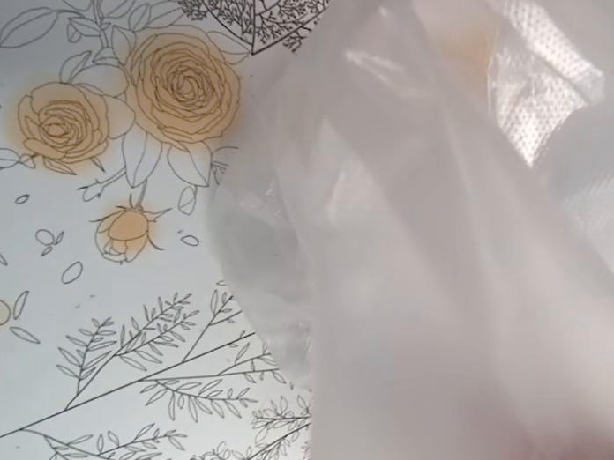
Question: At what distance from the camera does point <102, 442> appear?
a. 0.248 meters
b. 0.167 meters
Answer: a.

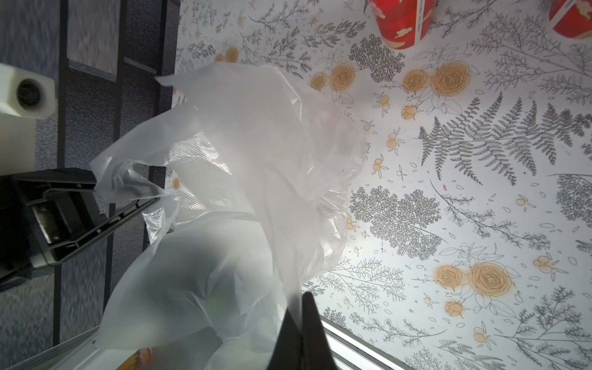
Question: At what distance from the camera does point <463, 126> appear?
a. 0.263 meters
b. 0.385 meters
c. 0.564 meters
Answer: a.

